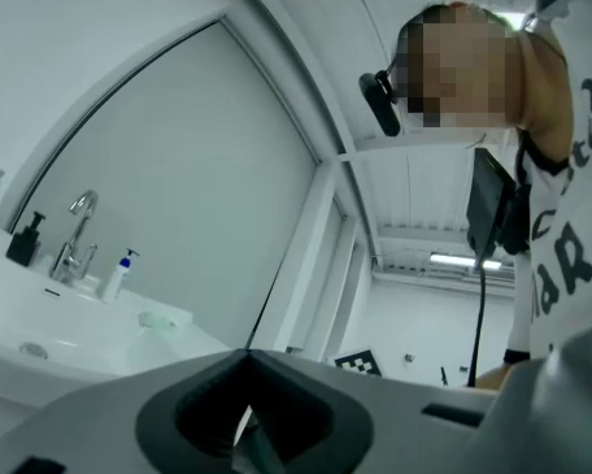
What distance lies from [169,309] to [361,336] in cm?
387.0

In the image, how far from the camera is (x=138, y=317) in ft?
1.42

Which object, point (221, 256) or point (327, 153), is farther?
point (327, 153)

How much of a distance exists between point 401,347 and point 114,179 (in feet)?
14.79

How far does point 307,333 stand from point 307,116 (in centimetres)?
217.4

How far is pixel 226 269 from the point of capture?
1.11m

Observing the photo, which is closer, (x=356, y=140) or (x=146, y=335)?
(x=146, y=335)

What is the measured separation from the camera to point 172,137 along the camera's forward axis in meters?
0.77

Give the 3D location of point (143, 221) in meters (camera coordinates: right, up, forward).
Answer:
(-0.647, 0.082, 0.686)

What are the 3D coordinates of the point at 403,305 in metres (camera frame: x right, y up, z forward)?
(2.171, -1.304, 3.696)

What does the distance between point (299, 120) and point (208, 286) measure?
1.60 meters

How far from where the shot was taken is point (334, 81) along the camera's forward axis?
156.1cm

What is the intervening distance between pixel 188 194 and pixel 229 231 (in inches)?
13.07

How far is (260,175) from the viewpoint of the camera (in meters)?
1.33

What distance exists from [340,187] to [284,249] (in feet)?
3.90

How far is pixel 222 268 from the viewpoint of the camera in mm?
1087

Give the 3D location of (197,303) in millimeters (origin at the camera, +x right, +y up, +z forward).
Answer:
(-526, -363, 941)

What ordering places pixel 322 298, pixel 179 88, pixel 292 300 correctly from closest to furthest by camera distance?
1. pixel 179 88
2. pixel 292 300
3. pixel 322 298

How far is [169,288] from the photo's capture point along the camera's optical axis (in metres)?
0.80

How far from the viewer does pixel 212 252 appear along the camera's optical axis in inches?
40.03

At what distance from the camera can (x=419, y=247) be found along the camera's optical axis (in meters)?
3.28

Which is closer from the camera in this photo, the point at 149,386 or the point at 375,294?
the point at 149,386

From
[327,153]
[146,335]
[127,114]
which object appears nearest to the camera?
[146,335]
